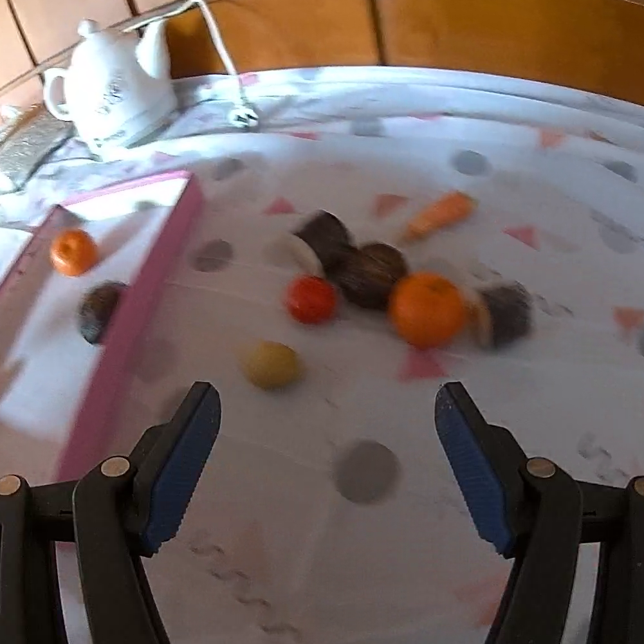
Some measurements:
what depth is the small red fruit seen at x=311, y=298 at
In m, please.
0.217
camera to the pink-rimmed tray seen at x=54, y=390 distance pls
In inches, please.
8.6
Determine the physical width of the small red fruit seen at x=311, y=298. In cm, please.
2.9
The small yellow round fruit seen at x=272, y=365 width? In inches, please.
1.1
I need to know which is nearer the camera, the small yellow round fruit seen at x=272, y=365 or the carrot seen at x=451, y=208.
small yellow round fruit
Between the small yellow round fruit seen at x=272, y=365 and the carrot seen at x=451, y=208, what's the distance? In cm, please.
15.9
